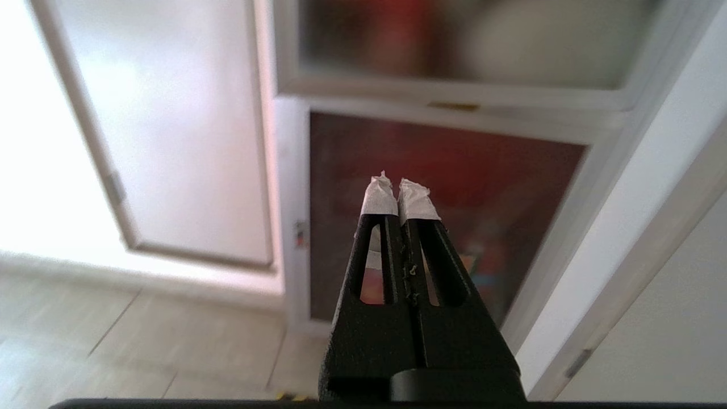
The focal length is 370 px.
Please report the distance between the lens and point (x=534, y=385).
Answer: 92.7 cm
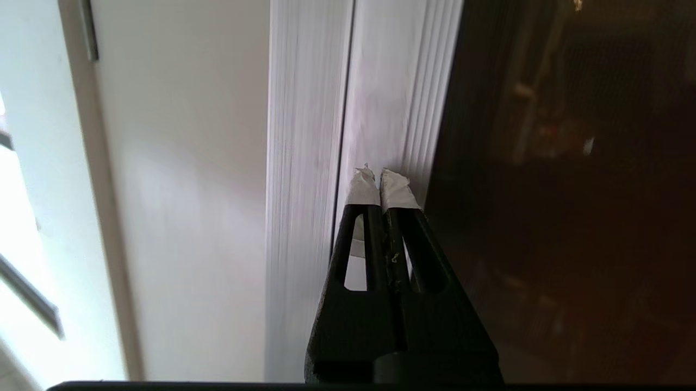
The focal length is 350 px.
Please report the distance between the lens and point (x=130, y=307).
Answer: 72.6 cm
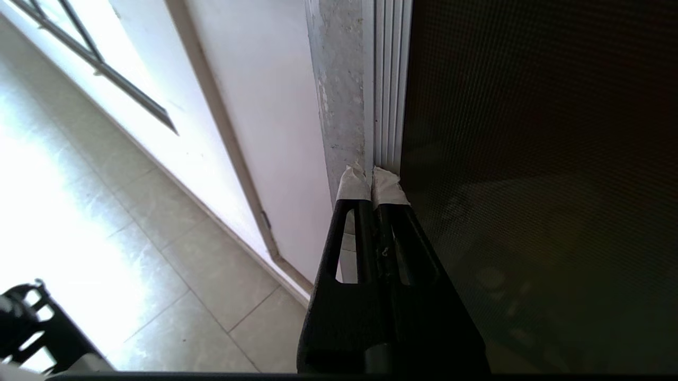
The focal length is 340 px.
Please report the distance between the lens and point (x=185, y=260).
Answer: 166.3 cm
